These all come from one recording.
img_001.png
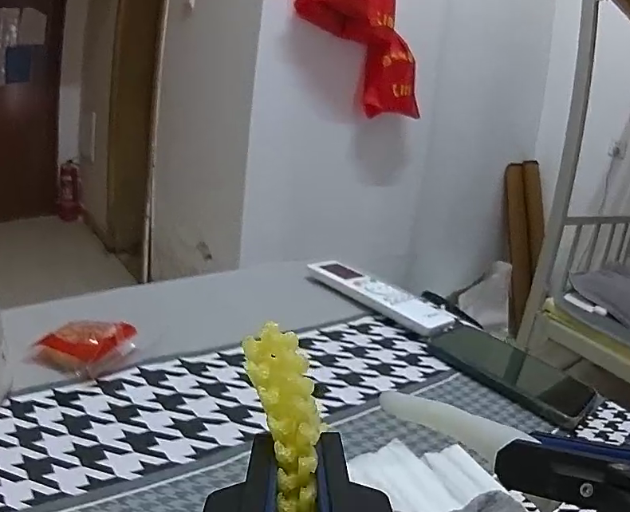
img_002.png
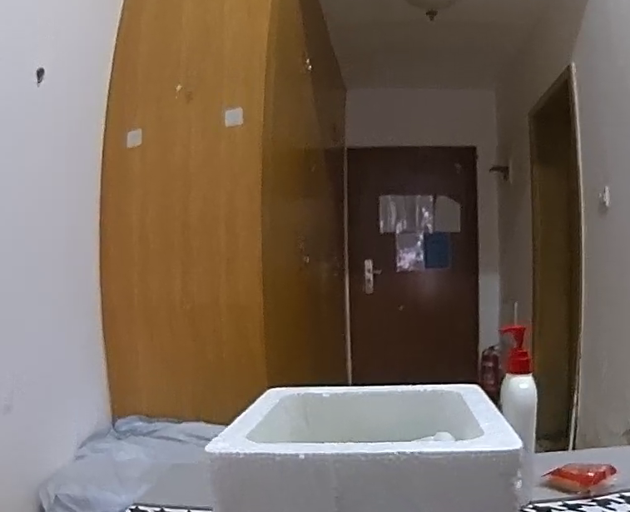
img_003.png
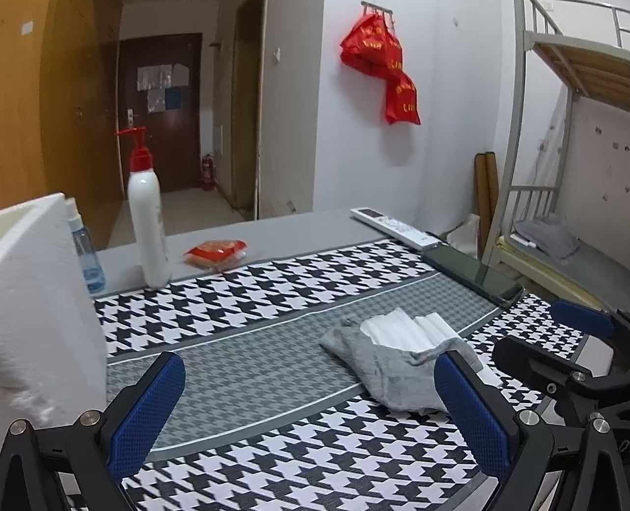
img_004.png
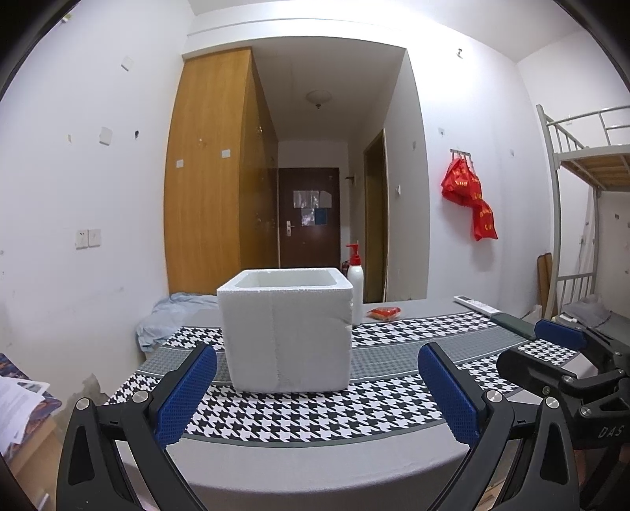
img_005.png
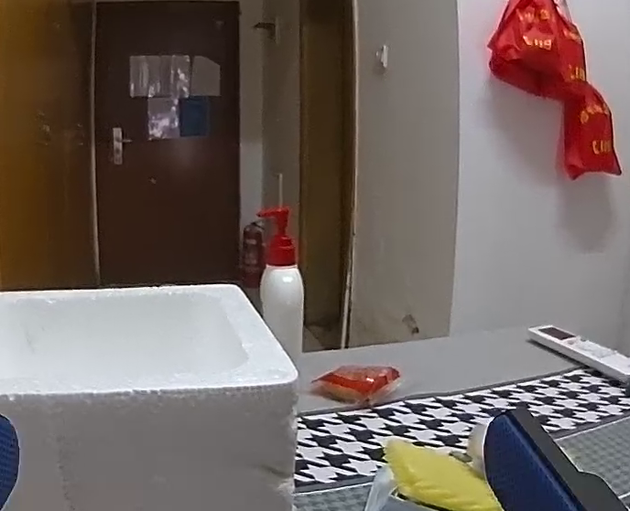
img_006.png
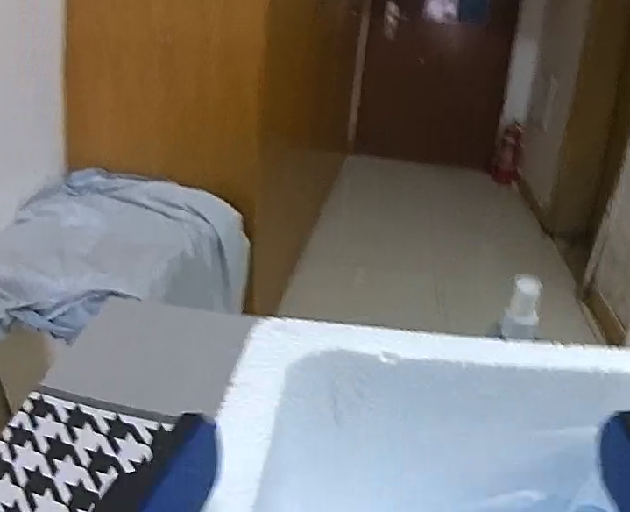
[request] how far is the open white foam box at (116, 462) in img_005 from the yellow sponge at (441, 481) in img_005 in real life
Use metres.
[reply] 0.212
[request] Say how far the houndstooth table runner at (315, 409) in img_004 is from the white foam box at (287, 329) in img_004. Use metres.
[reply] 0.119
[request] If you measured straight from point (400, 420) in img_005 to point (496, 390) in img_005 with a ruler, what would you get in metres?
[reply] 0.135
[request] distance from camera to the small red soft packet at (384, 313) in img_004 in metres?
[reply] 0.612
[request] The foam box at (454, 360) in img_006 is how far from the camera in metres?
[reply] 0.190
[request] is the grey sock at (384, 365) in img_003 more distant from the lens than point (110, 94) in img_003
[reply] No.
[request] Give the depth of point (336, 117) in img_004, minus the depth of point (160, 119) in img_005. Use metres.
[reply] -0.965
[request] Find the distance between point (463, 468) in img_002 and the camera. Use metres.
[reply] 0.242
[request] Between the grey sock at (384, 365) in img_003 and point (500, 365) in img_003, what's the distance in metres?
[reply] 0.137
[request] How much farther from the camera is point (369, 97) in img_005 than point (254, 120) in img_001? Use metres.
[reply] 0.778
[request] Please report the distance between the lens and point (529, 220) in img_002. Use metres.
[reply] 2.976
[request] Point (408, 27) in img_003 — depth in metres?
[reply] 1.261
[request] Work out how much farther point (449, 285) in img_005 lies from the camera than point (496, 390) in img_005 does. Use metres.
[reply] 1.045
